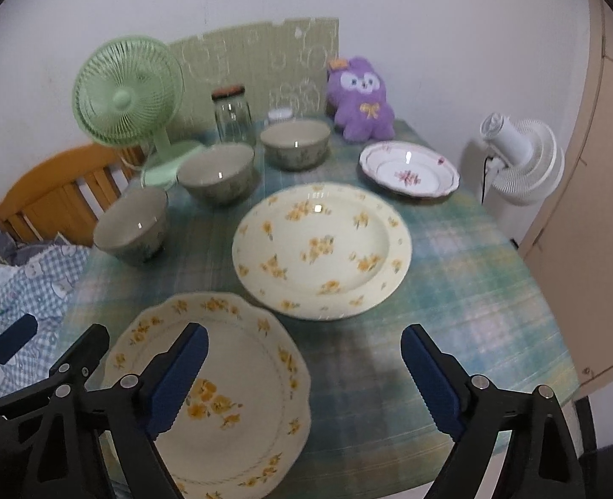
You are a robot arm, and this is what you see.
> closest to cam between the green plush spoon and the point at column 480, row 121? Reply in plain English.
This image doesn't seem to have a green plush spoon in it.
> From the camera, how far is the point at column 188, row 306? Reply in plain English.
9.8 in.
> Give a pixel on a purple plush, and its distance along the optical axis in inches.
column 361, row 101, 18.9 in
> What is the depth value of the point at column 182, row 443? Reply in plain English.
The point at column 182, row 443 sits about 6.7 in away.
